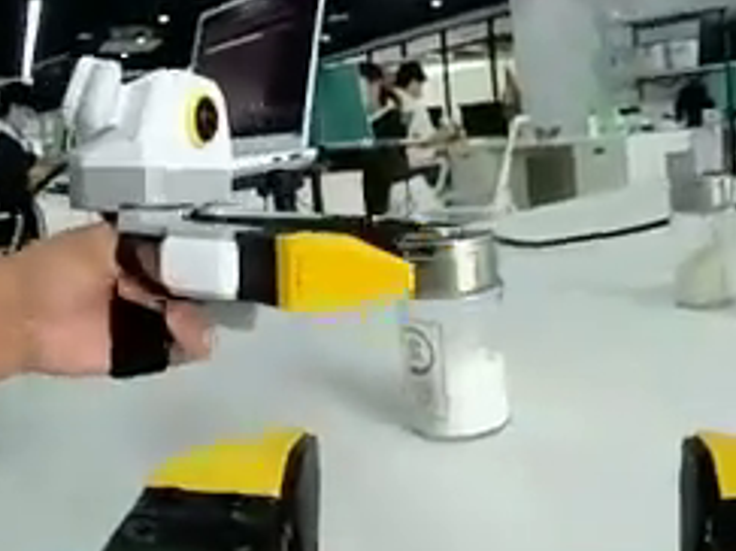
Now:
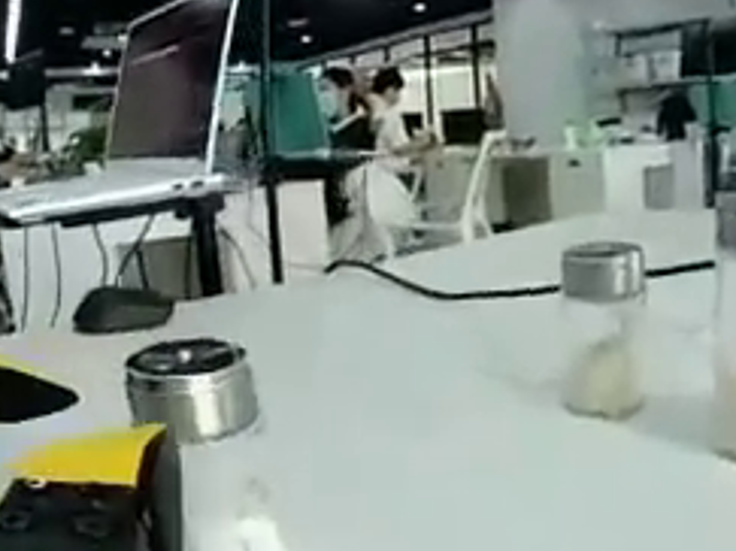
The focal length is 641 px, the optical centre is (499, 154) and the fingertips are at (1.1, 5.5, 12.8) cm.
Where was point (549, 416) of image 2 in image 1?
[658, 312]
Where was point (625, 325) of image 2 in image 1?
[722, 232]
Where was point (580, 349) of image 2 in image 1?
[685, 256]
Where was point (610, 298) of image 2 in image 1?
[710, 209]
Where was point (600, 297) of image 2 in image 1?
[702, 209]
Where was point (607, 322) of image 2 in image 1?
[705, 235]
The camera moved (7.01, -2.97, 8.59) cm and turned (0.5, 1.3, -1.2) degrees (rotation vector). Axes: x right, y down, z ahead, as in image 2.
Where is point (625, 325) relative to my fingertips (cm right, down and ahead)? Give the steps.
In image 1: (722, 232)
Lens distortion: small
Corrected for the turn = (722, 232) rotated by (-0.5, -1.3, 1.2) degrees = (704, 242)
Disparity in y = 242 - 325 = -83 px
Pixels from centre = 242 - 154 = 88 px
Depth = (focal length * move down - pixels from centre * move ahead) / disparity = (641 * (-2.97) - 88 * 8.59) / (-83) = (-1903.77 - 755.92) / (-83) = -2659.69 / (-83) = 32.0 cm
Right of the camera ≈ 6.6 cm
Down from the camera ≈ 8.9 cm
From the fingertips = (right, down, depth) - fingertips = (6.6, 8.9, 32.0) - (1.1, 5.5, 12.8) = (5.5, 3.4, 19.2) cm
Between the fingers? no
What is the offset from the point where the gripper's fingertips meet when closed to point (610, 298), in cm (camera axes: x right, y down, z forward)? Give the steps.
In image 1: (710, 209)
Lens distortion: too large to triangulate
Depth ≈ 31.2 cm
Right of the camera ≈ 5.6 cm
Down from the camera ≈ 7.2 cm
From the fingertips = (right, down, depth) - fingertips = (5.6, 7.2, 31.2) - (1.1, 5.5, 12.8) = (4.5, 1.7, 18.4) cm
Between the fingers? no
